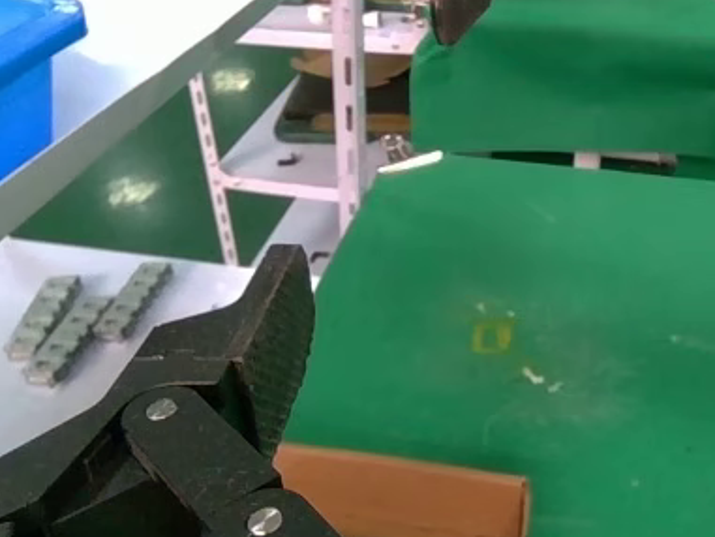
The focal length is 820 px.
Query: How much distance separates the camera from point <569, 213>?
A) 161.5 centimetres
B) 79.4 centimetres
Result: B
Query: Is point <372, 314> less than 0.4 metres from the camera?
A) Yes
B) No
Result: B
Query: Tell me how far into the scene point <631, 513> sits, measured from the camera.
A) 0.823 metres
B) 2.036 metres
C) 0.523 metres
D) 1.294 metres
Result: C
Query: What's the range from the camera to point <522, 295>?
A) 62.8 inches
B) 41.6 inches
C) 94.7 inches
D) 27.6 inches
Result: D
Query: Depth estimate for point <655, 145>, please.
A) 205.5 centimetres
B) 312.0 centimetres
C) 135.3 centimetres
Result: C
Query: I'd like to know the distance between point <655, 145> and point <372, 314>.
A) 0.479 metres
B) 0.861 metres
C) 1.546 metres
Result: B
